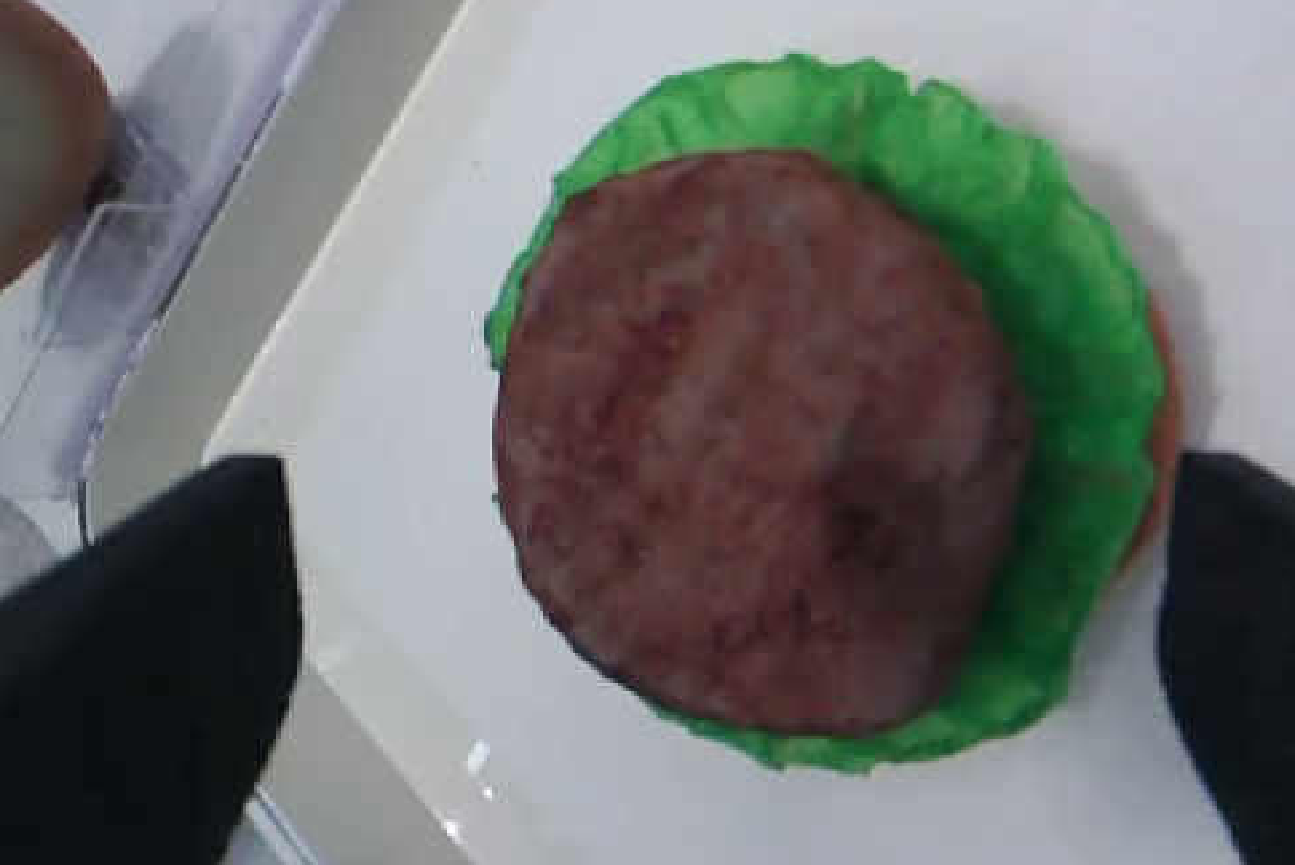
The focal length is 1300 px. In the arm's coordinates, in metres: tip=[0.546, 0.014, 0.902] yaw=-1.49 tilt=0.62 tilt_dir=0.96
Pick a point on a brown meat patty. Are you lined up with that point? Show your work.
Brown meat patty: at (763, 432)
Where the gripper would land if lowered vertically: (958, 454)
Offset right in the image ~ -0.028 m
Offset up in the image ~ 0.001 m
Image right, in the arm's axes = (cos(yaw), sin(yaw)) = (cos(-1.49), sin(-1.49)) = (0.081, -0.997)
Image up, in the arm's axes = (-sin(yaw), cos(yaw)) = (0.997, 0.081)
Move = offset right * image right + offset up * image up = -0.028 * (0.081, -0.997) + 0.001 * (0.997, 0.081) = (-0.001, 0.028) m
Target = tip + move = (0.546, 0.014) + (-0.001, 0.028) = (0.545, 0.042) m
Length of the move = sqrt((-0.001)**2 + 0.028**2) = 0.028 m
Lined up (within 0.02 m)? 0.028 >= 0.02, so no
